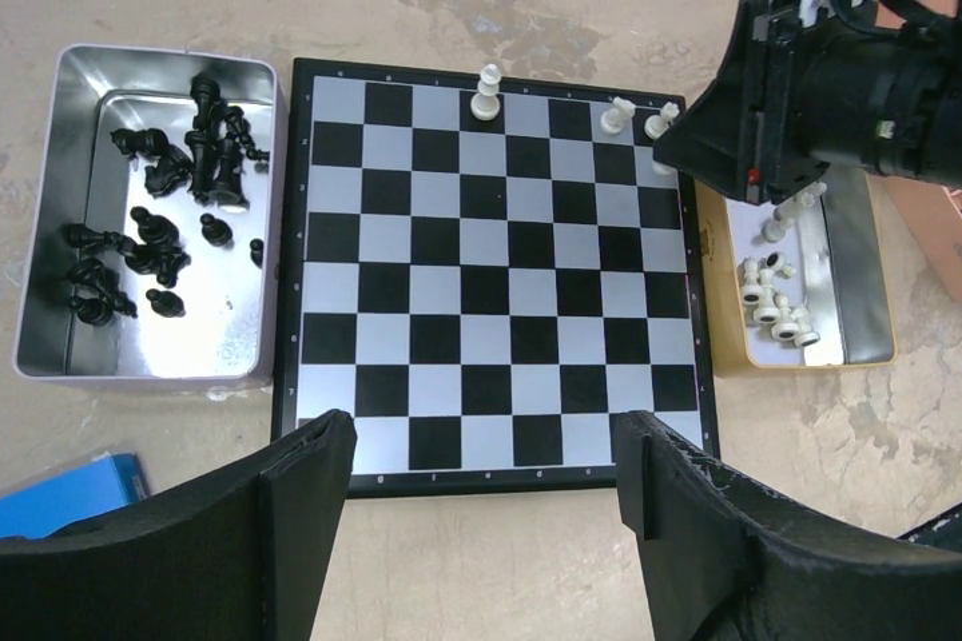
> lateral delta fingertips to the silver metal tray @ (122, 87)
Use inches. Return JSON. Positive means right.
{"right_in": -9.5}
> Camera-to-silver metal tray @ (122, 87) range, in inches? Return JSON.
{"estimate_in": 14.0}
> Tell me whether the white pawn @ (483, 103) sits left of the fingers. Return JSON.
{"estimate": true}
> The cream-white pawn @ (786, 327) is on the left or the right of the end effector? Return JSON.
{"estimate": "right"}
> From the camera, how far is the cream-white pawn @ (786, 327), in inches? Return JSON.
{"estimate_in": 16.0}
